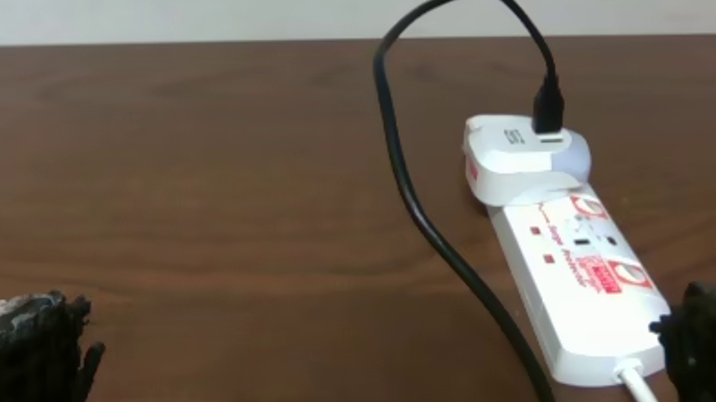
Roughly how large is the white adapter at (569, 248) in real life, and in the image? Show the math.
True size ≈ 15.0 cm
Opposite edges: (514, 118), (622, 370)
Apparent size = √((622 − 514)² + (370 − 118)²) = 274 px
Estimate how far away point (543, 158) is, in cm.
34.1
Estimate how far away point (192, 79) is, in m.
0.543
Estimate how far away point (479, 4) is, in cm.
61.4
